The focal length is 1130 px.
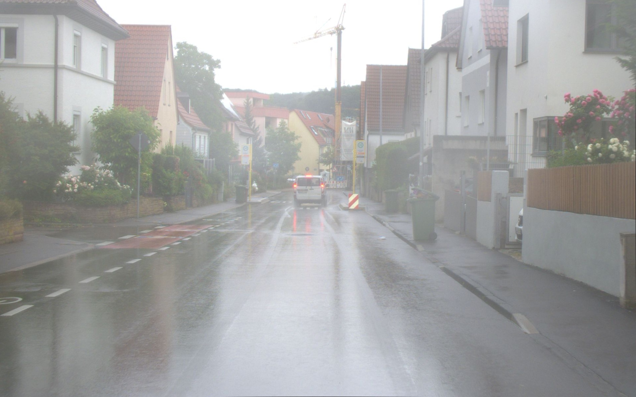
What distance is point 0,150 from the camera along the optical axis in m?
22.1

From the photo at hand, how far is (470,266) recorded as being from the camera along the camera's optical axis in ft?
65.5

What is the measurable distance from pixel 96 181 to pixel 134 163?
4.54m

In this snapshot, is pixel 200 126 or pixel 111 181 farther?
pixel 200 126

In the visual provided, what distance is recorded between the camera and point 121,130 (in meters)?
41.6

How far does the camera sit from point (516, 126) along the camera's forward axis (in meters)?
40.0

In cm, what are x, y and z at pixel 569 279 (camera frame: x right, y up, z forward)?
(365, -121, 1634)

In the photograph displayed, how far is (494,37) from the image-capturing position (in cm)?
3964

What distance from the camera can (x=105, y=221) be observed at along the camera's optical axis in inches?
1425

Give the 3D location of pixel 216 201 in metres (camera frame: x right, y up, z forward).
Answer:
(-5.49, -0.40, 62.47)

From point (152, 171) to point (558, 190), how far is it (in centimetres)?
2649

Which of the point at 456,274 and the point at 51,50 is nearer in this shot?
the point at 456,274

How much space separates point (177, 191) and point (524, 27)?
2188cm

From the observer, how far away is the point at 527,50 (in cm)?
3324

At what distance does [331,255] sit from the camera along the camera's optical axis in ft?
189

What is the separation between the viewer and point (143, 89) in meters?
58.9

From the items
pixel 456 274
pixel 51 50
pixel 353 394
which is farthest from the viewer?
pixel 51 50

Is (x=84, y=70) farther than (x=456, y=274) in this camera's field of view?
Yes

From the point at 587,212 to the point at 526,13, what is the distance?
61.0 feet

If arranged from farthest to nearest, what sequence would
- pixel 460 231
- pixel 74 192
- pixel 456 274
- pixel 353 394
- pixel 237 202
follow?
pixel 237 202 > pixel 74 192 > pixel 460 231 > pixel 456 274 > pixel 353 394

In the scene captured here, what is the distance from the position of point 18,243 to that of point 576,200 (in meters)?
12.7

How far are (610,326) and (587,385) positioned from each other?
9.91ft

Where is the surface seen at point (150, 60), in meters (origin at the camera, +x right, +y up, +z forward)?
(-8.77, 7.08, 60.27)
